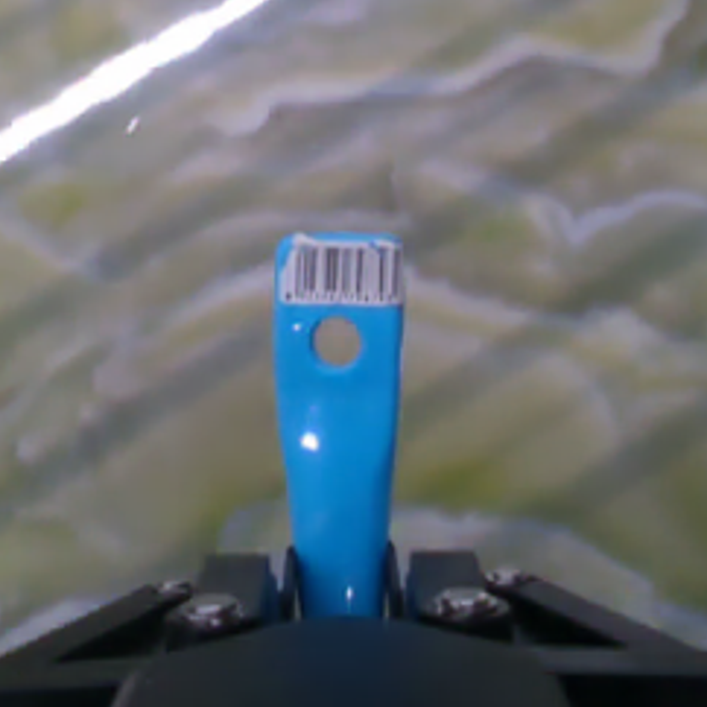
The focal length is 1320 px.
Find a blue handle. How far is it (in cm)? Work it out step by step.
Location: (340, 267)
Edges: (279, 425), (395, 425)
Size in the image = 395 - 279 = 116 px
True size ~ 1.4 cm
Depth = focal length * true size / size in the image = 1320 * 1.4 / 116 = 15.9 cm
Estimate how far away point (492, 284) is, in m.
0.357
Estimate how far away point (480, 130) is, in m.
0.368
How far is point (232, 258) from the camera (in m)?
0.365
